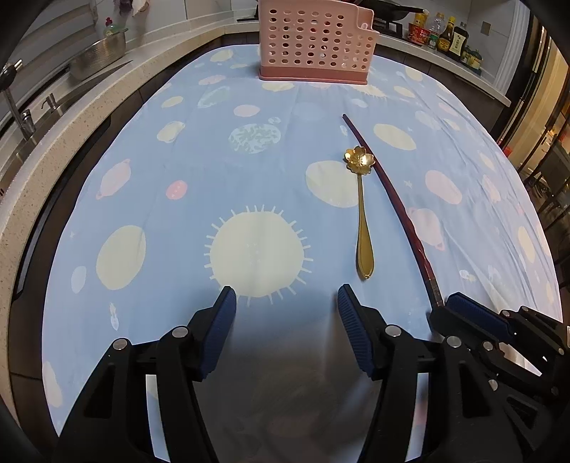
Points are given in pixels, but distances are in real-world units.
The segment joining point (413, 251) and point (182, 99) has a length of 13.1 inches.
In camera coordinates, point (144, 355) has a depth of 2.5 inches.
distance from point (144, 355) to point (176, 188) is roughly 5.4 inches
The camera is separated from point (176, 188) by 6.5 inches.
